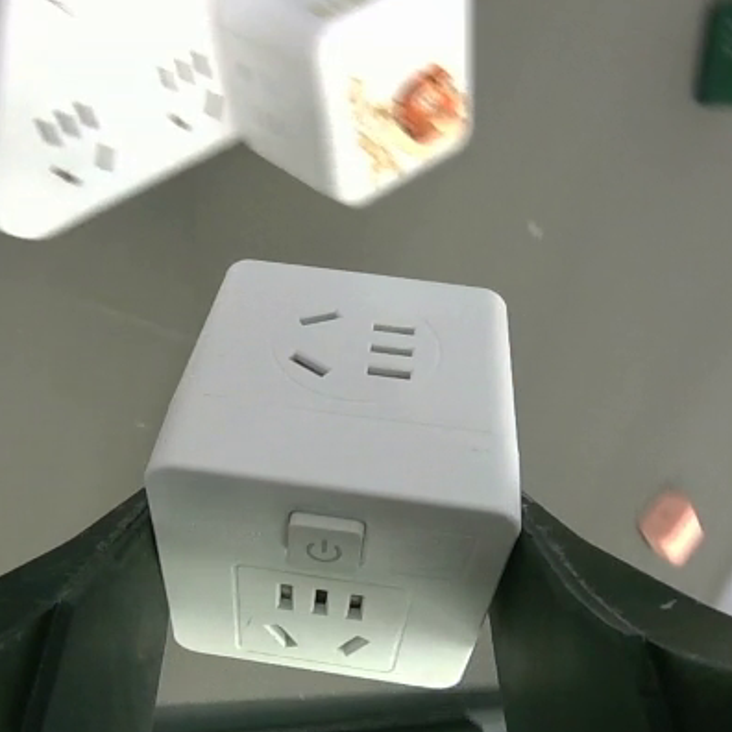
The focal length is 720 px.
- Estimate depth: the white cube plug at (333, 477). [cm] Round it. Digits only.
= 11
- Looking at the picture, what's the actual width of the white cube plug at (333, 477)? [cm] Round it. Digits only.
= 6
